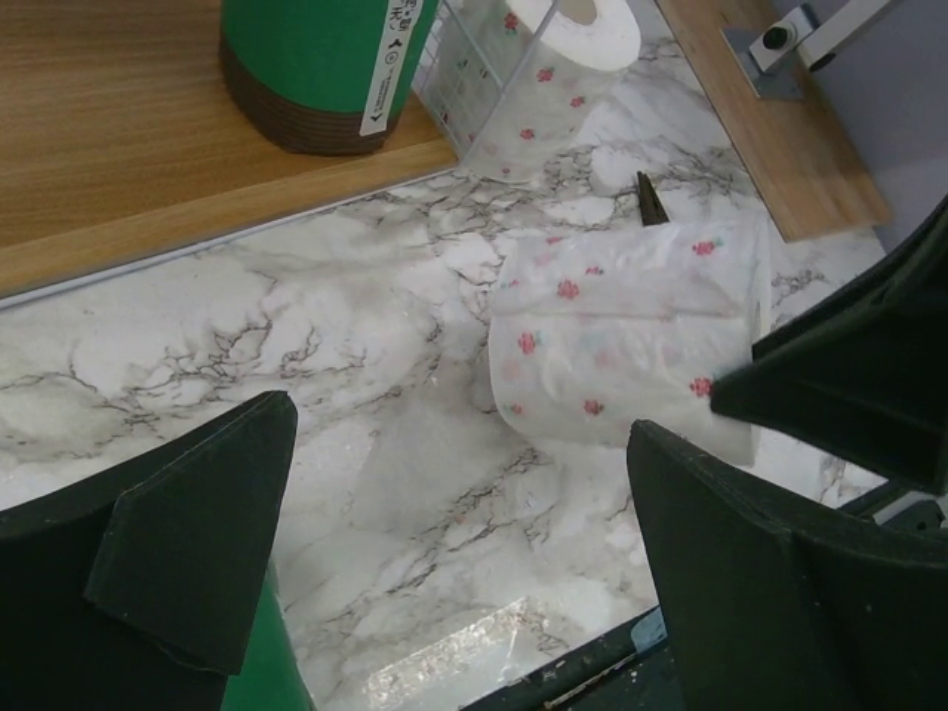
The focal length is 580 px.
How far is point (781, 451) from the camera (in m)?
0.475
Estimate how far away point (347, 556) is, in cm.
29.8
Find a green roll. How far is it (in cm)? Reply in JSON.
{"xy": [317, 70], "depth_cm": 30.4}
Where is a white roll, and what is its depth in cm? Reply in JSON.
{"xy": [590, 40], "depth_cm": 35.6}
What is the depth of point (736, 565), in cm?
8.5
